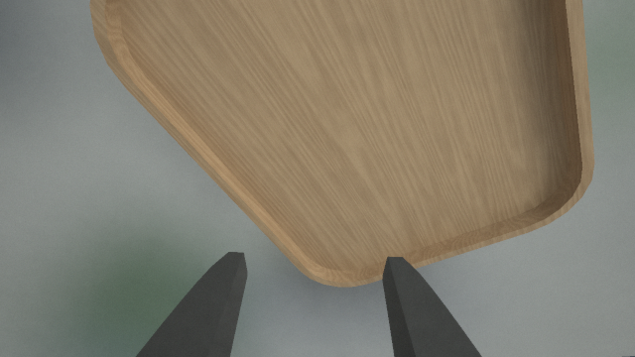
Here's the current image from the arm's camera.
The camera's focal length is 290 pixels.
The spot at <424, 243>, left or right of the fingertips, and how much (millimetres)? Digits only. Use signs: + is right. +94
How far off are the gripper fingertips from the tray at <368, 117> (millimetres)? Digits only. 107
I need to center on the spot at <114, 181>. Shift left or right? left
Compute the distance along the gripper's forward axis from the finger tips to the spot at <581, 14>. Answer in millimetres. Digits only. 83
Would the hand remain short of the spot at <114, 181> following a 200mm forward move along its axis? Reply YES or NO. NO
